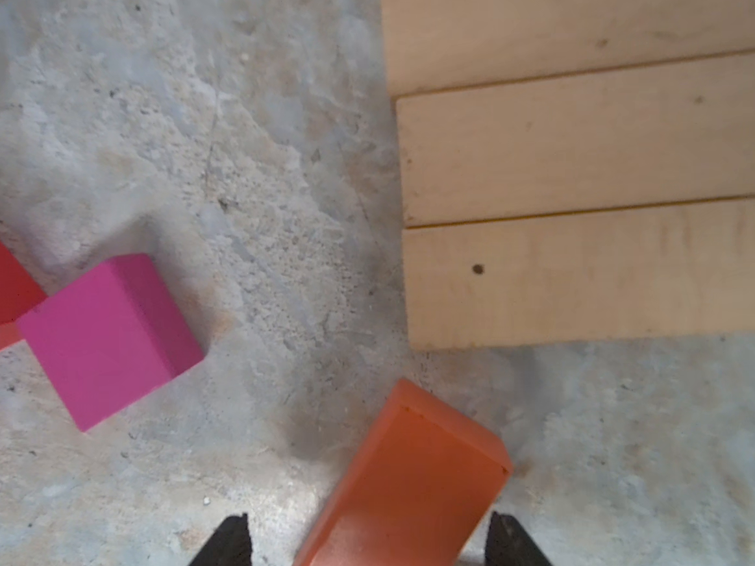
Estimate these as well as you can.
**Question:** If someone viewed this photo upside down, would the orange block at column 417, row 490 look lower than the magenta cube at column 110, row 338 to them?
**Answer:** no

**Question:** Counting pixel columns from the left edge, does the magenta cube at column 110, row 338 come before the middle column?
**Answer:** yes

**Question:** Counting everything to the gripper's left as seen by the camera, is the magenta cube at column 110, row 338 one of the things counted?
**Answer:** yes

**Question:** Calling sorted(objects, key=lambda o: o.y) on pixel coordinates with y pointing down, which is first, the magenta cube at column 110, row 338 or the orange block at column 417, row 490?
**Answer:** the magenta cube

